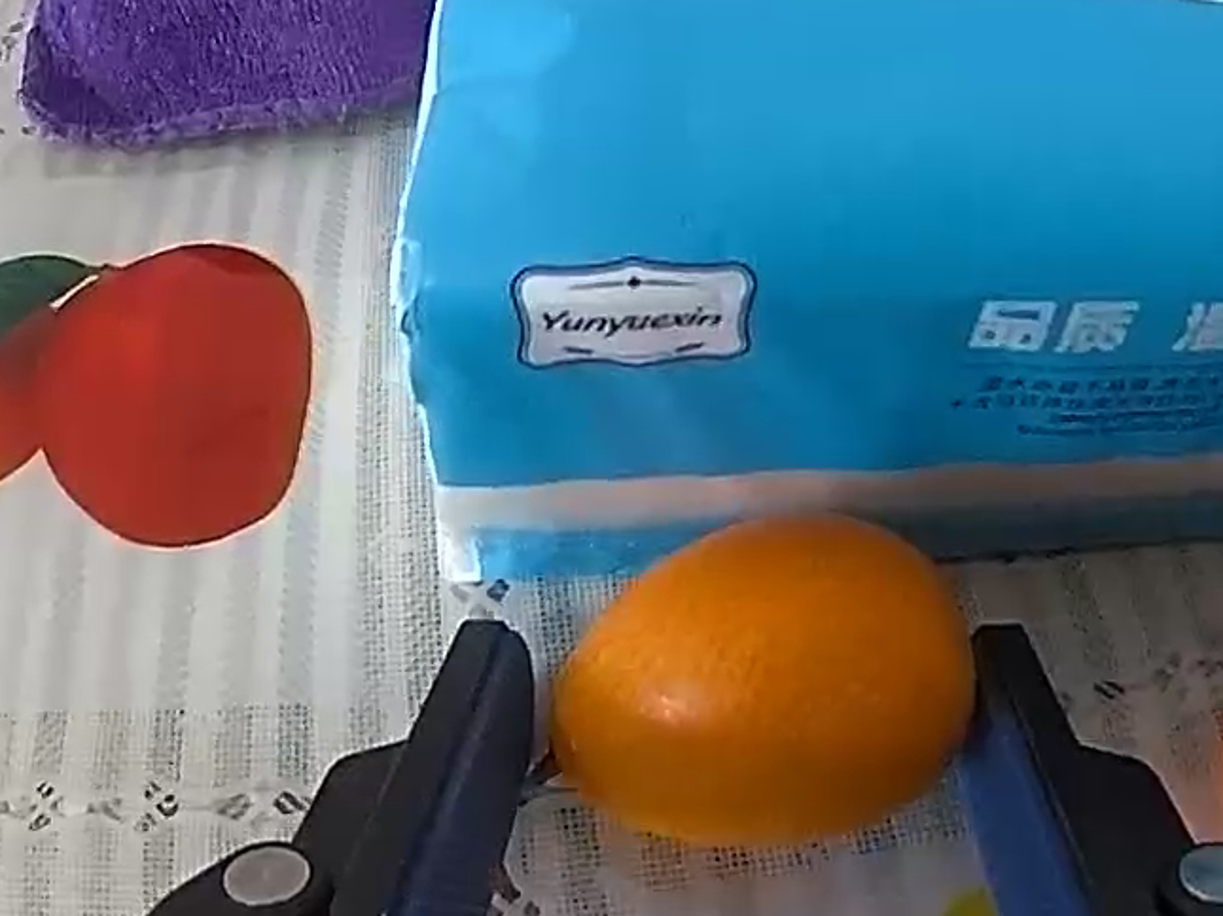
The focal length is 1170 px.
Which is nearer to bumping into the bottom border of the picture: the large orange located at <771, 712> or the blue tissue pack?
Answer: the large orange
If the camera turned away from the blue tissue pack by mistake, from which edge of the view would the blue tissue pack leave, right or left?
Answer: right
If you cropped rows off the bottom of the photo one at a time, which of the blue tissue pack or the large orange located at <771, 712> would disappear first?
Answer: the large orange
Which way should a wrist camera swing, left or right, to re-center its view from the large orange located at <771, 712> to the blue tissue pack?
Answer: right
